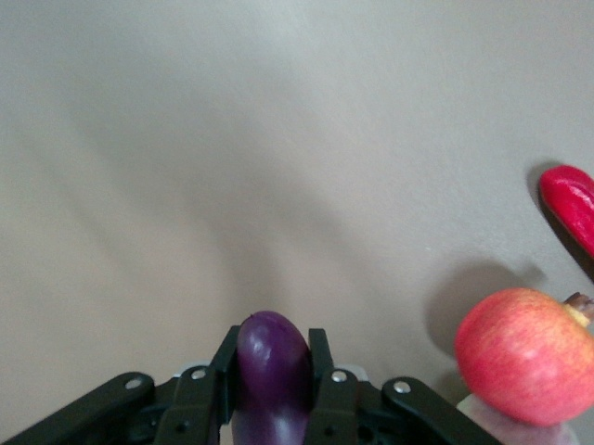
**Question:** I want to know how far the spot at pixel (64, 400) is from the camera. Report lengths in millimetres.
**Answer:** The spot at pixel (64, 400) sits about 323 mm away.

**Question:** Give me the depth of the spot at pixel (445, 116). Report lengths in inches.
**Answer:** Depth: 9.4 in.

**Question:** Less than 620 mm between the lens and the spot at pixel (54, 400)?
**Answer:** yes

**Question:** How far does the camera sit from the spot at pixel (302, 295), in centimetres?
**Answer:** Estimated at 27.2 cm.

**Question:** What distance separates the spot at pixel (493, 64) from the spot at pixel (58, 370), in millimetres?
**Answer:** Best guess: 423 mm.

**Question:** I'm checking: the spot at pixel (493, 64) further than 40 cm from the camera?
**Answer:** no

